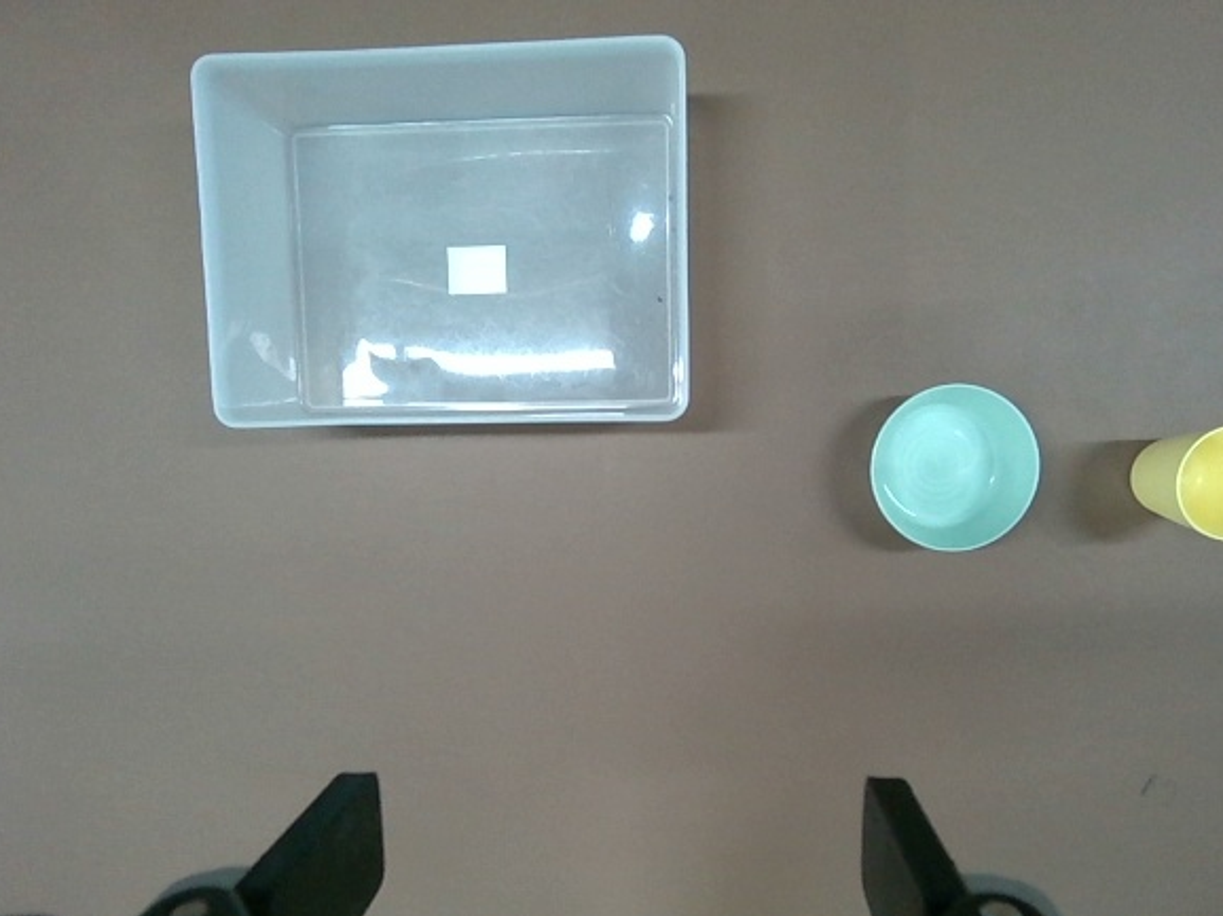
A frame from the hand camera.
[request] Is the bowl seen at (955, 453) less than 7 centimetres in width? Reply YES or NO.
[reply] NO
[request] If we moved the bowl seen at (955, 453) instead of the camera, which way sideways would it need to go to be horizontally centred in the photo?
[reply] left
